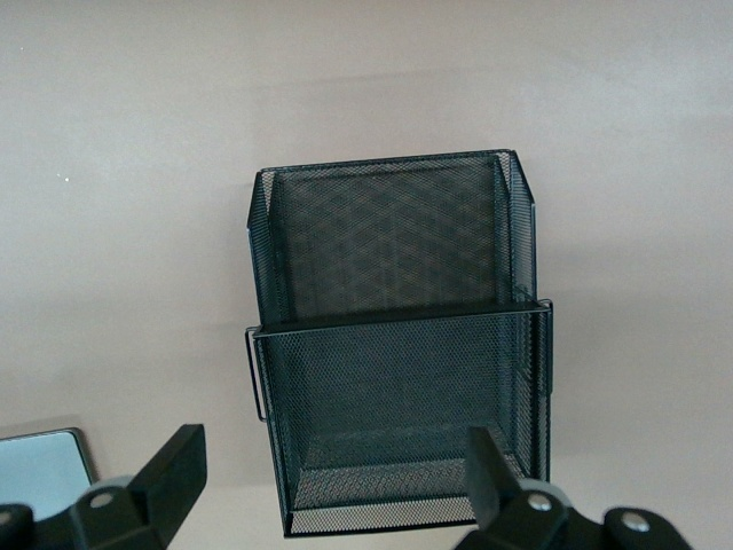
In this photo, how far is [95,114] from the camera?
18.52 inches

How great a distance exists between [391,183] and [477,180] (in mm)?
95

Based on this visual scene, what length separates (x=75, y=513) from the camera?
0.329 ft

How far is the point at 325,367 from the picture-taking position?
1.721ft

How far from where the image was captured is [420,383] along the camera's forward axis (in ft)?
1.733

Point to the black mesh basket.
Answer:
(389,323)

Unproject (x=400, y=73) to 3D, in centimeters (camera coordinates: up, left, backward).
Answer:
(21.4, -3.3, -46.6)

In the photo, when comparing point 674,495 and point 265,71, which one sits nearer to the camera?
point 265,71

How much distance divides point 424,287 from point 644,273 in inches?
10.11

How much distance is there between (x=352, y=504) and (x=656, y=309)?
16.19 inches

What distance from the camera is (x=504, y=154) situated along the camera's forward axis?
1.405ft

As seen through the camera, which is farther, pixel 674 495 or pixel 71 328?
pixel 674 495

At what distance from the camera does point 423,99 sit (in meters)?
0.471

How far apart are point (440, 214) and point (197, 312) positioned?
11.86 inches

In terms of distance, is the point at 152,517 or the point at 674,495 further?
the point at 674,495

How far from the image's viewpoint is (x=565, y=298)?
1.694 ft

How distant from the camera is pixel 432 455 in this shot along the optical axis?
0.543 meters

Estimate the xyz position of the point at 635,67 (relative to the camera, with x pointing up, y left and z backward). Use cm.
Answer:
(22.3, -28.2, -46.6)
